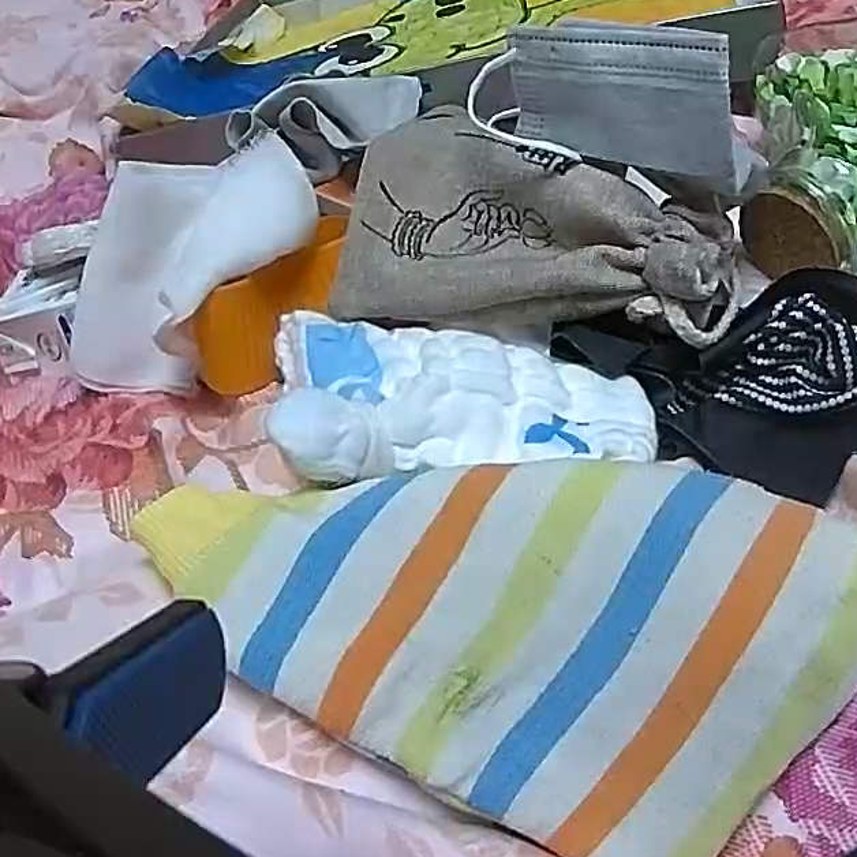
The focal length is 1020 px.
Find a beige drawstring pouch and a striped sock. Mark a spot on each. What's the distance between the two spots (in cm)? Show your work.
Beige drawstring pouch: pixel (523, 225), depth: about 34.6 cm
Striped sock: pixel (577, 635), depth: about 23.8 cm
Gap in the image plane: about 11.4 cm
Depth gap = 34.6 - 23.8 = 10.8 cm
Total distance = sqrt(gap in the image plane^2 + depth gap^2) = sqrt(11.4^2 + 10.8^2) = 15.7 cm
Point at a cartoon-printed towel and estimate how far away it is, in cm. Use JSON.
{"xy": [482, 7], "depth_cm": 63.1}
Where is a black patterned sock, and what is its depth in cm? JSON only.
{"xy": [809, 362], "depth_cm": 32.6}
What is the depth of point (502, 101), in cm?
34.5
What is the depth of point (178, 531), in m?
0.26
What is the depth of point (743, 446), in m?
0.31
